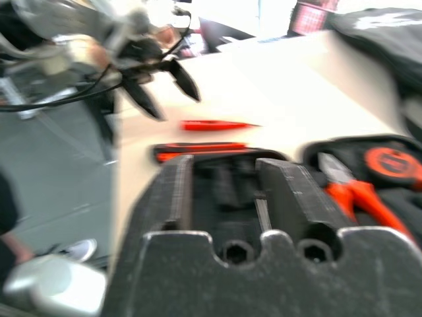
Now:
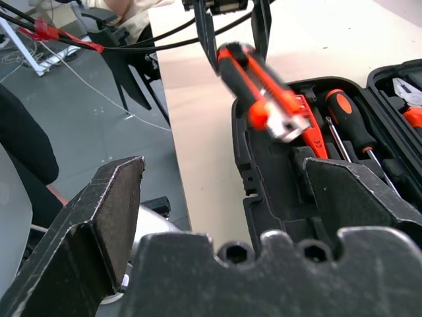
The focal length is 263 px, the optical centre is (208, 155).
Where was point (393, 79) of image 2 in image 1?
[319, 153]
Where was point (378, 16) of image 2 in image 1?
[319, 90]
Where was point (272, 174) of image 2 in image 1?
hidden
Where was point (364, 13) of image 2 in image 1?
[307, 86]
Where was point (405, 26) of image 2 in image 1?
[339, 101]
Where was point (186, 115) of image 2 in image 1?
[129, 180]
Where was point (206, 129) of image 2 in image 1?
hidden
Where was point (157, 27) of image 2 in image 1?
hidden
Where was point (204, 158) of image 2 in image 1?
hidden
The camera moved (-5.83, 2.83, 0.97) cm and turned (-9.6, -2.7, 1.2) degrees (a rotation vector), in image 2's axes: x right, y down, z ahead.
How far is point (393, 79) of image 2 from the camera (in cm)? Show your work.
In image 1: (319, 153)
Lens distortion: small
Corrected for the turn = (319, 153) rotated by (9.6, 2.7, -1.2) degrees = (335, 105)
Parallax in x = 335 - 393 = -58 px
Pixels from centre = 335 - 208 = 127 px
Depth = (focal length * move right - pixels from centre * move ahead) / parallax = (263 * (-5.83) - 127 * 0.97) / (-58) = (-1533.29 - 123.19) / (-58) = -1656.48 / (-58) = 28.6 cm
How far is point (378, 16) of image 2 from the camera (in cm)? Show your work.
In image 1: (319, 90)
Lens distortion: small
Corrected for the turn = (319, 90) rotated by (9.6, 2.7, -1.2) degrees = (339, 36)
Parallax in x = 339 - 378 = -39 px
Pixels from centre = 339 - 208 = 131 px
Depth = (focal length * move right - pixels from centre * move ahead) / parallax = (263 * (-5.83) - 131 * 0.97) / (-39) = (-1533.29 - 127.07) / (-39) = -1660.36 / (-39) = 42.6 cm
